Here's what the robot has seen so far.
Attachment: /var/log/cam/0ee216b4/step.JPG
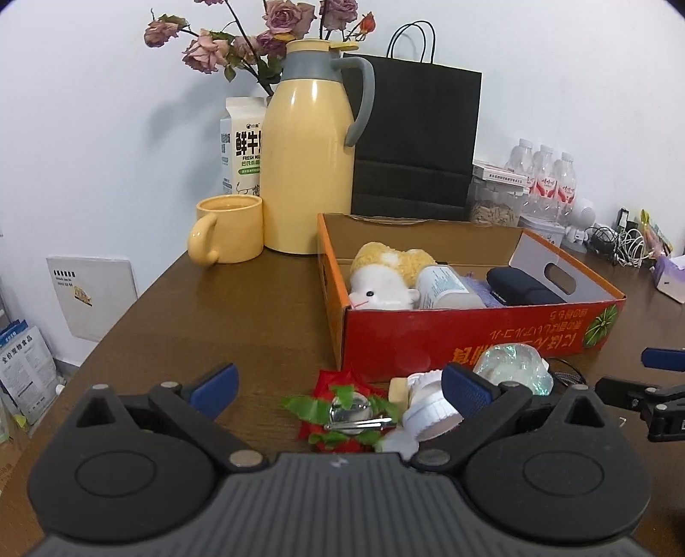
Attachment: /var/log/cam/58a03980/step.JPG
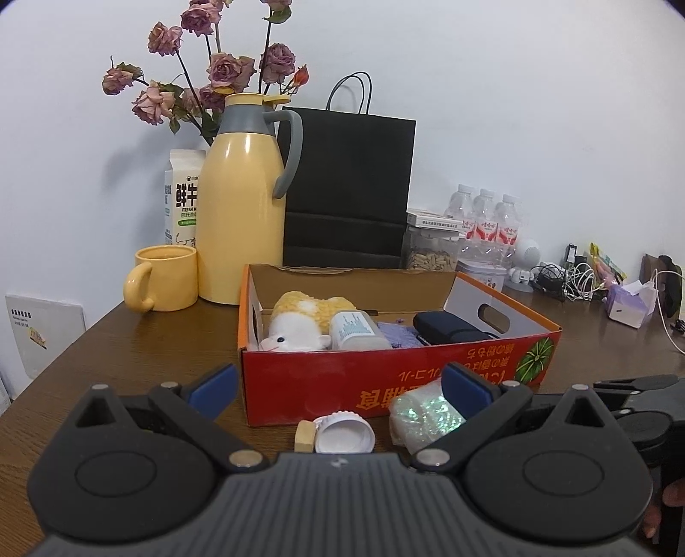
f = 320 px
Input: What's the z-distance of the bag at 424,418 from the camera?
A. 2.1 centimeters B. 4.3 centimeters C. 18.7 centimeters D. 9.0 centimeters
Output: C
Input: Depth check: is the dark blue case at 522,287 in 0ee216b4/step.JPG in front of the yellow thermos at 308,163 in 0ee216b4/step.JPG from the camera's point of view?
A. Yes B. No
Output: A
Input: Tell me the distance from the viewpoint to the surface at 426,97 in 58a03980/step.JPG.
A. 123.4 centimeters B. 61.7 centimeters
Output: B
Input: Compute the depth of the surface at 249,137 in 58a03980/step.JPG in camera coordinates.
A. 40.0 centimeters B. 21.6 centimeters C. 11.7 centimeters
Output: A
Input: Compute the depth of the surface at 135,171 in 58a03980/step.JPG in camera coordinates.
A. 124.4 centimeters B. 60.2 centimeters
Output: B
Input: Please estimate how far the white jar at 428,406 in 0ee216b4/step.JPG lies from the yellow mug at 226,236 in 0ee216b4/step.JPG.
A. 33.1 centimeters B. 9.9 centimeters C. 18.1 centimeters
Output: A
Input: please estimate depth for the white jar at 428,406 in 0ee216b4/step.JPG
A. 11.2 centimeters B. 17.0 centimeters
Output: B
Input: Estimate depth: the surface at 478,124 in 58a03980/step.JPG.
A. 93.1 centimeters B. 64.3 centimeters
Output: B
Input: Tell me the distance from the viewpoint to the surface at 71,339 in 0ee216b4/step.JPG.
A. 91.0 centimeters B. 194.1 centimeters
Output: A
